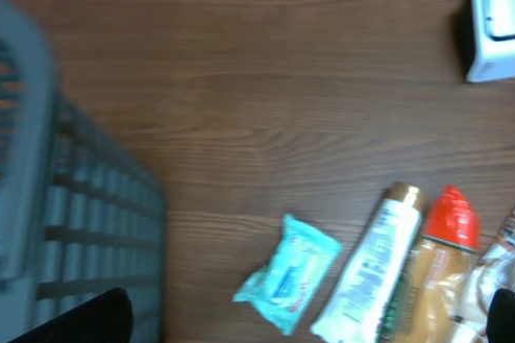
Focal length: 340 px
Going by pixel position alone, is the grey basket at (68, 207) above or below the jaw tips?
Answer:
Above
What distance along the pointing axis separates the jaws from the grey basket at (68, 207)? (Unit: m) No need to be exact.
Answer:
~0.13 m
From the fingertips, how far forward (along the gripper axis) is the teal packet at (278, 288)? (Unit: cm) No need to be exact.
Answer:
~24 cm
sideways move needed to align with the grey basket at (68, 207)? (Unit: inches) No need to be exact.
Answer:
Left 6 in
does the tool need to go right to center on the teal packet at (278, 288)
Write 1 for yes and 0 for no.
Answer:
0
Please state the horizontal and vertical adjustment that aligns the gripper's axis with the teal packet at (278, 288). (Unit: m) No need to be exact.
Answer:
Left 0.03 m; down 0.21 m
